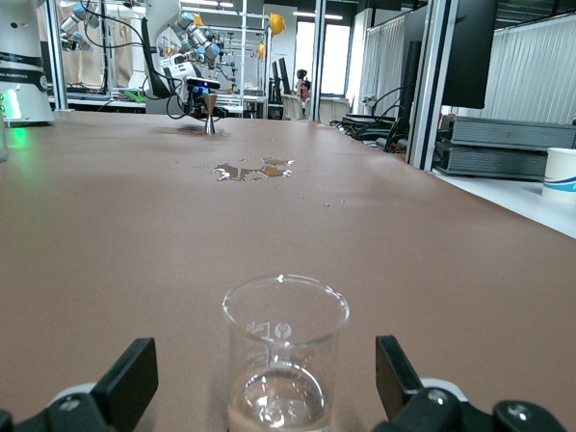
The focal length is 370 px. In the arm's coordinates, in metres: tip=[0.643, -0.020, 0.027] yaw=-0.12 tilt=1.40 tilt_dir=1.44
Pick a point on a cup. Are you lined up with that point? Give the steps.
Cup: at (286, 319)
Going straight down, the gripper lands at: (263, 399)
Gap right in the picture: about 0.011 m
Gap up in the picture: about 0.071 m
Picture right, in the arm's axes = (cos(yaw), sin(yaw)) = (cos(-0.12), sin(-0.12)) = (0.993, -0.120)
Picture up, in the arm's axes = (-sin(yaw), cos(yaw)) = (0.120, 0.993)
Move = gap right * picture right + gap up * picture up = 0.011 * (0.993, -0.120) + 0.071 * (0.120, 0.993) = (0.019, 0.069) m
Target = tip + move = (0.643, -0.020) + (0.019, 0.069) = (0.662, 0.049) m
Length of the move = sqrt(0.019^2 + 0.069^2) = 0.072 m
Lined up (within 0.02 m)? 0.072 >= 0.02, so no
